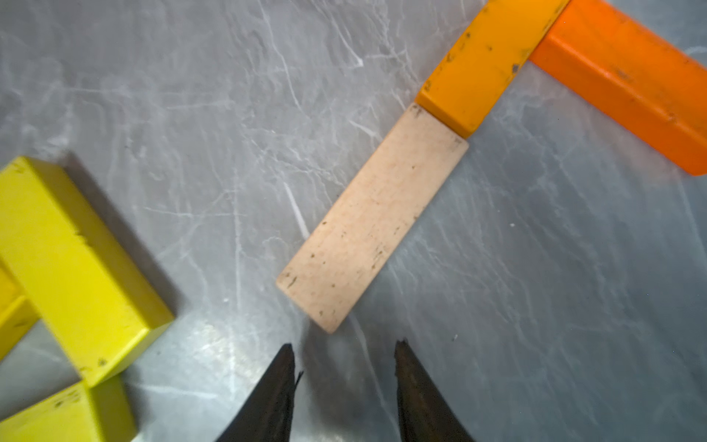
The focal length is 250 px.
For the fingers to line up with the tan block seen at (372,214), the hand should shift 10 millimeters to the right.
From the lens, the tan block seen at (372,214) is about 100 millimeters away.
